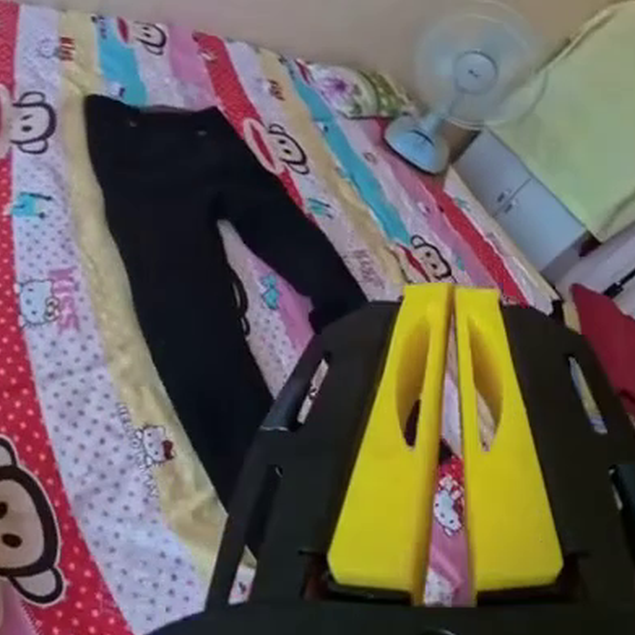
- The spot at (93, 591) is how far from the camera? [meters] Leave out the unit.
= 0.51
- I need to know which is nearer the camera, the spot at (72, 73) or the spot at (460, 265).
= spot at (72, 73)
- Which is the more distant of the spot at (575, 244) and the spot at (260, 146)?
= spot at (575, 244)
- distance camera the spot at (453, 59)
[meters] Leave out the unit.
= 1.44
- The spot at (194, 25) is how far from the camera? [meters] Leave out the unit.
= 1.40
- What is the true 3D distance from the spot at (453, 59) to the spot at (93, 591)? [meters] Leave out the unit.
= 1.74
